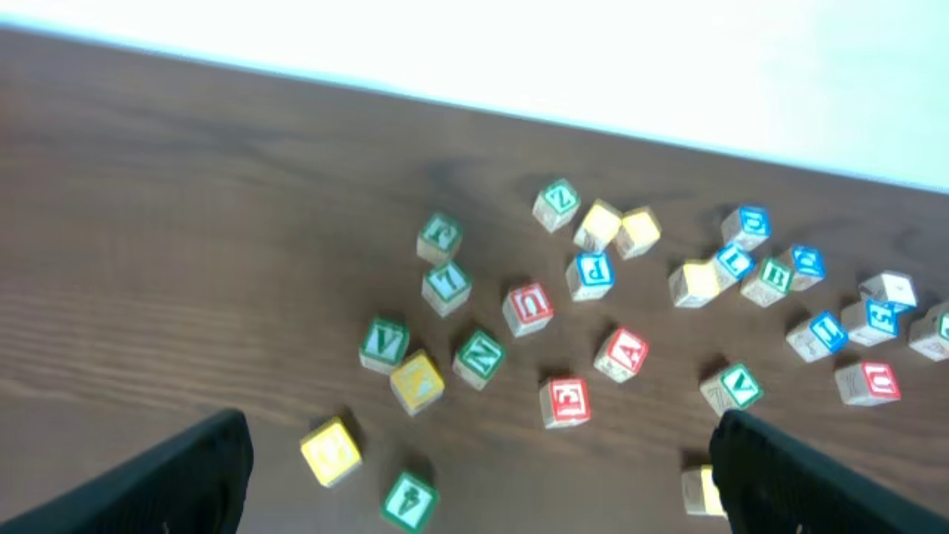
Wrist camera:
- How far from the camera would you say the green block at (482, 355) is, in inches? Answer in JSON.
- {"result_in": 14.7}
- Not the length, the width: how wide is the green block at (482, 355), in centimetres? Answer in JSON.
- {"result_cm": 3.2}
